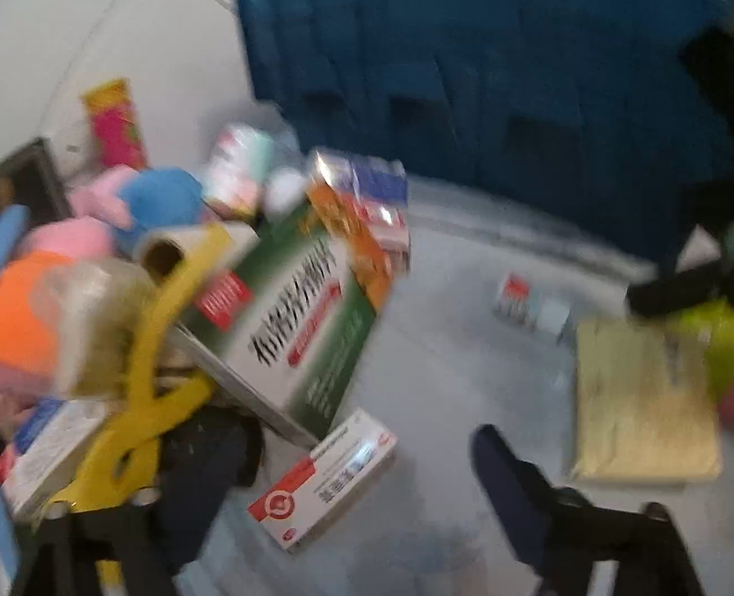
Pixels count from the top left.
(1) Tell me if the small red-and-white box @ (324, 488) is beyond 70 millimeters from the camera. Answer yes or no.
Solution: yes
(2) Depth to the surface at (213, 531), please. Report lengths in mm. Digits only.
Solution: 124
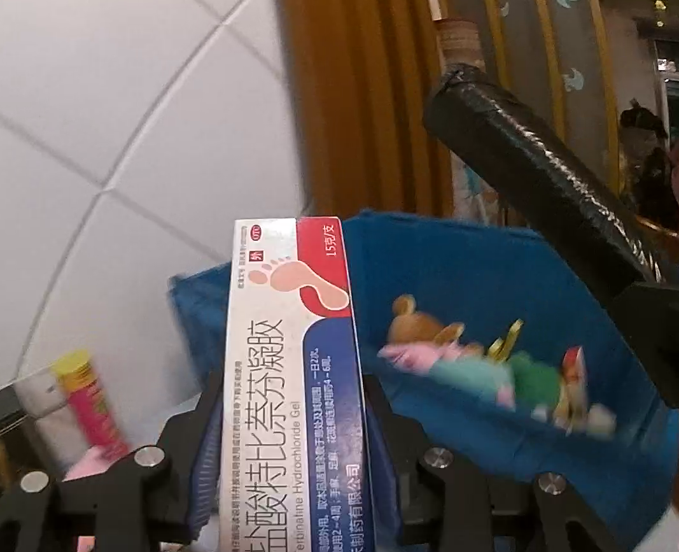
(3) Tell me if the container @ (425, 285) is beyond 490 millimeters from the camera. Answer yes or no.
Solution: yes
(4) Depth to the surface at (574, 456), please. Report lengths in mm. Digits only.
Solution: 175
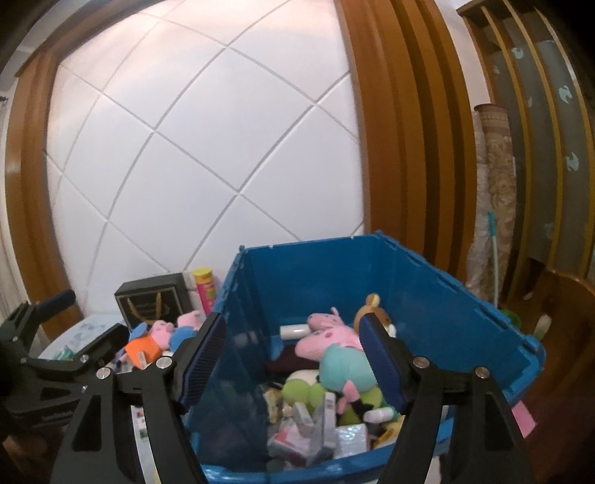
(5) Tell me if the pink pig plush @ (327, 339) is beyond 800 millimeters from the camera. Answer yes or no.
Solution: no
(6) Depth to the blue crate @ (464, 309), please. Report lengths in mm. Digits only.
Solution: 280
